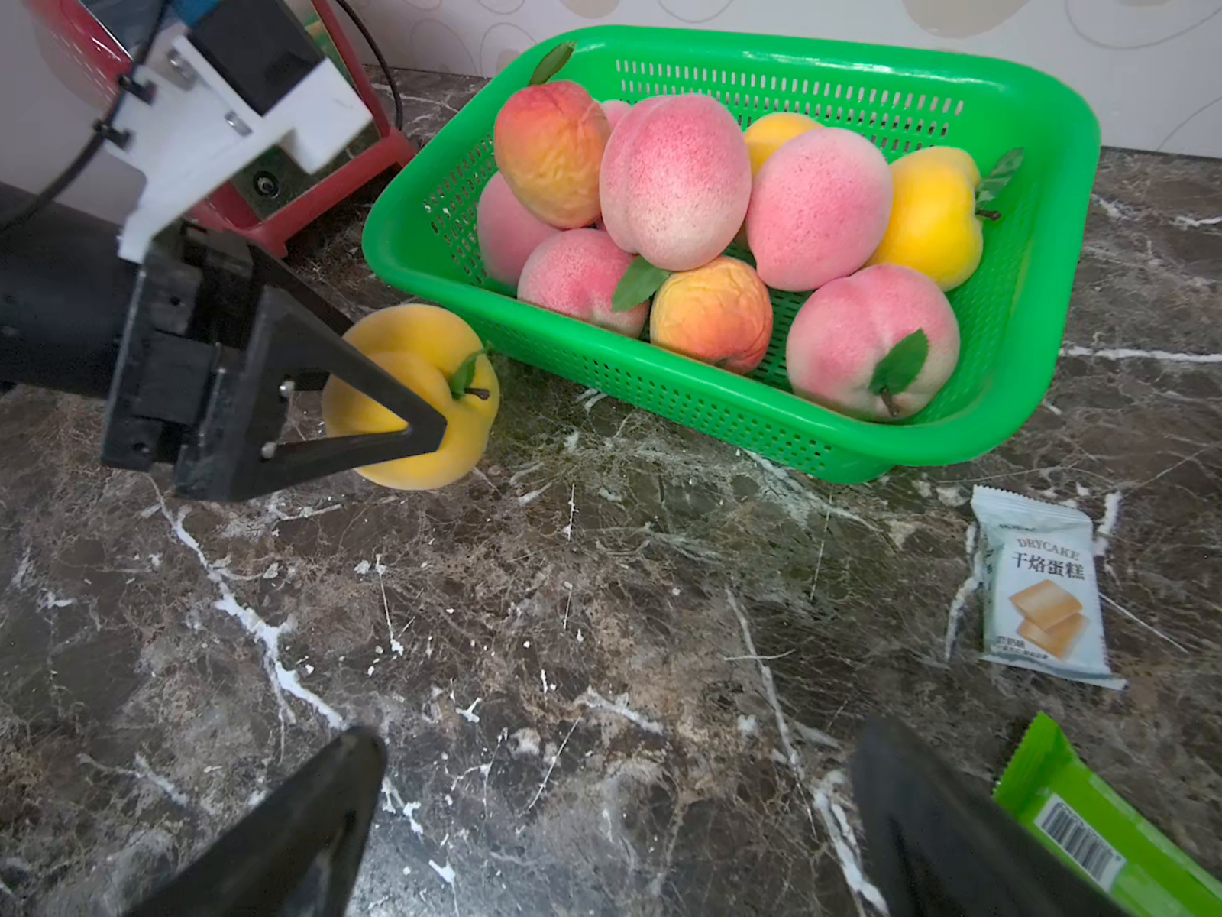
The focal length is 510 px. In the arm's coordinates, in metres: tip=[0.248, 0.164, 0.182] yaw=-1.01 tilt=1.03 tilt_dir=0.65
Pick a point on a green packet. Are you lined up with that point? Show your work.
Green packet: at (1098, 834)
Spot straight below the gripper: (678, 778)
Error right in the picture ≈ 0.160 m
Error up in the picture ≈ -0.018 m
Picture right, in the arm's axes = (cos(yaw), sin(yaw)) = (cos(-1.01), sin(-1.01)) = (0.532, -0.847)
Picture up, in the arm's axes = (-sin(yaw), cos(yaw)) = (0.847, 0.532)
Move = error right * picture right + error up * picture up = 0.160 * (0.532, -0.847) + (-0.018) * (0.847, 0.532) = (0.070, -0.145) m
Target = tip + move = (0.248, 0.164) + (0.070, -0.145) = (0.318, 0.019) m
Distance to move = sqrt(0.070^2 + (-0.145)^2) = 0.161 m
Lined up (within 0.02 m)? 0.161 >= 0.02, so no
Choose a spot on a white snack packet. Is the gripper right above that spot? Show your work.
White snack packet: at (1039, 588)
Spot straight below the gripper: (678, 778)
Error right in the picture ≈ 0.174 m
Error up in the picture ≈ 0.072 m
Picture right, in the arm's axes = (cos(yaw), sin(yaw)) = (cos(-1.01), sin(-1.01)) = (0.532, -0.847)
Picture up, in the arm's axes = (-sin(yaw), cos(yaw)) = (0.847, 0.532)
Move = error right * picture right + error up * picture up = 0.174 * (0.532, -0.847) + 0.072 * (0.847, 0.532) = (0.154, -0.109) m
Target = tip + move = (0.248, 0.164) + (0.154, -0.109) = (0.402, 0.055) m
Distance to move = sqrt(0.154^2 + (-0.109)^2) = 0.189 m
Lined up (within 0.02 m)? 0.189 >= 0.02, so no
